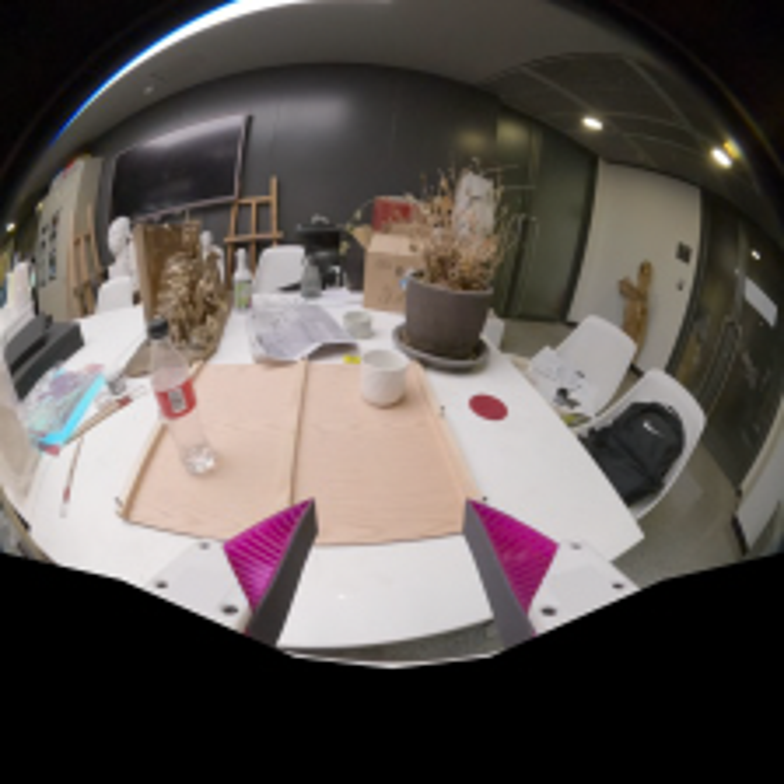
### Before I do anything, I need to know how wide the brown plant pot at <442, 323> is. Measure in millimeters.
Maybe 180 mm.

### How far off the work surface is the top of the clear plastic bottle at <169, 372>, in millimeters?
Its top is 237 mm up.

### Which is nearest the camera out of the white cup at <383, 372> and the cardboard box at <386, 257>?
I'd say the white cup.

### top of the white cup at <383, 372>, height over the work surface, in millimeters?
It reaches 87 mm.

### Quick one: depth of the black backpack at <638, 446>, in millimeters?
Around 755 mm.

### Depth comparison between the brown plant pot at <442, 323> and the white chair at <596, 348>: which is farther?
The farther one is the white chair.

